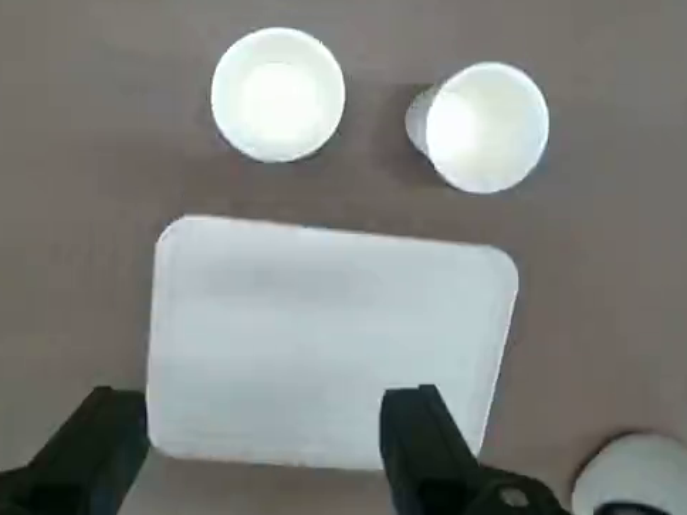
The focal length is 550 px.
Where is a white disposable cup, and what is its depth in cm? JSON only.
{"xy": [479, 124], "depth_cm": 43.2}
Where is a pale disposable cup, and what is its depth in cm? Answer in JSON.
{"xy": [646, 468], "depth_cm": 47.3}
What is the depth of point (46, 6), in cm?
40.8
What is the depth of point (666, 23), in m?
0.438
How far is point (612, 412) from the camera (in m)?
0.514
